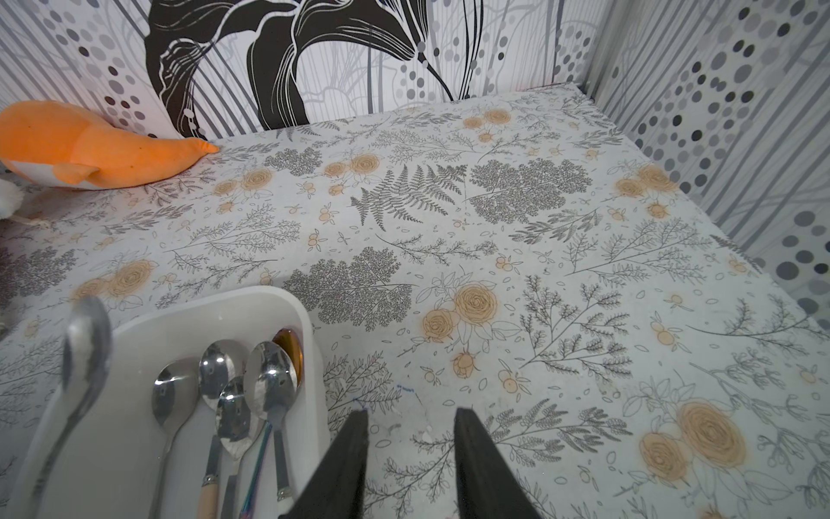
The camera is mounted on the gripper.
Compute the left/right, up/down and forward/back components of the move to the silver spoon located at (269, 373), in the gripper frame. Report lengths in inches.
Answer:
left: 4.3, down: 3.2, forward: 3.8
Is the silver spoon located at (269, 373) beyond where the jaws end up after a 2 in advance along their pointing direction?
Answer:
yes
